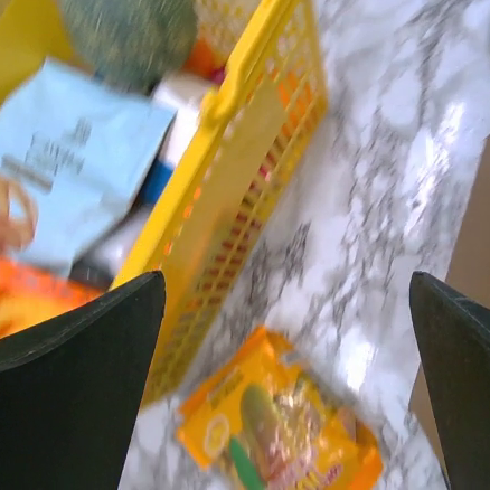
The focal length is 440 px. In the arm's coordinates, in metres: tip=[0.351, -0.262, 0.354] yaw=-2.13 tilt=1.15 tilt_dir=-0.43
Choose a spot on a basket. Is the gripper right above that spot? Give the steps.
Basket: at (1, 28)
Going straight down, the gripper lands at: (382, 321)
Offset right in the image ≈ -0.324 m
Offset up in the image ≈ 0.265 m
Image right, in the arm's axes = (cos(yaw), sin(yaw)) = (cos(-2.13), sin(-2.13)) = (-0.531, -0.848)
Image up, in the arm's axes = (-sin(yaw), cos(yaw)) = (0.848, -0.531)
Move = offset right * image right + offset up * image up = -0.324 * (-0.531, -0.848) + 0.265 * (0.848, -0.531) = (0.397, 0.134) m
Target = tip + move = (0.351, -0.262) + (0.397, 0.134) = (0.748, -0.128) m
Distance to move = sqrt(0.397^2 + 0.134^2) = 0.419 m
Lined up (within 0.02 m)? 0.419 >= 0.02, so no
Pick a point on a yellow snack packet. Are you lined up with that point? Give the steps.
Yellow snack packet: at (262, 422)
Going straight down, the gripper lands at: (382, 321)
Offset right in the image ≈ -0.104 m
Offset up in the image ≈ -0.091 m
Image right, in the arm's axes = (cos(yaw), sin(yaw)) = (cos(-2.13), sin(-2.13)) = (-0.531, -0.848)
Image up, in the arm's axes = (-sin(yaw), cos(yaw)) = (0.848, -0.531)
Move = offset right * image right + offset up * image up = -0.104 * (-0.531, -0.848) + (-0.091) * (0.848, -0.531) = (-0.022, 0.137) m
Target = tip + move = (0.351, -0.262) + (-0.022, 0.137) = (0.329, -0.125) m
Distance to move = sqrt((-0.022)^2 + 0.137^2) = 0.139 m
Lined up (within 0.02 m)? 0.139 >= 0.02, so no
